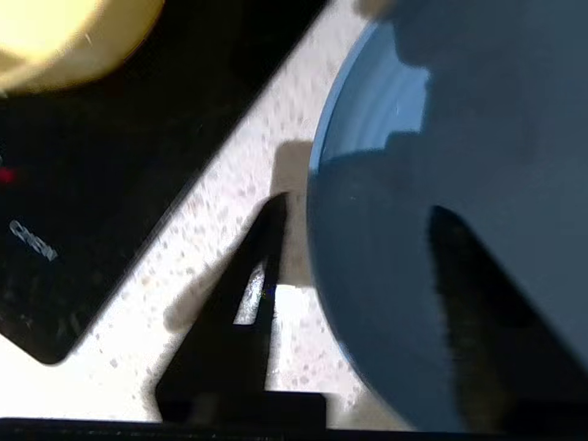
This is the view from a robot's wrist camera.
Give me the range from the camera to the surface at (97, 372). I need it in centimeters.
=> 19.6
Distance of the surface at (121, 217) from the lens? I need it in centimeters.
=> 18.4
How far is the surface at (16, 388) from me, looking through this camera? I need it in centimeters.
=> 20.0
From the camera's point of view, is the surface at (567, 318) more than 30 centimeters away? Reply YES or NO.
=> NO
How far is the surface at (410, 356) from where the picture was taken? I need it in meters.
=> 0.161
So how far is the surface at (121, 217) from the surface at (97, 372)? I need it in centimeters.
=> 7.8
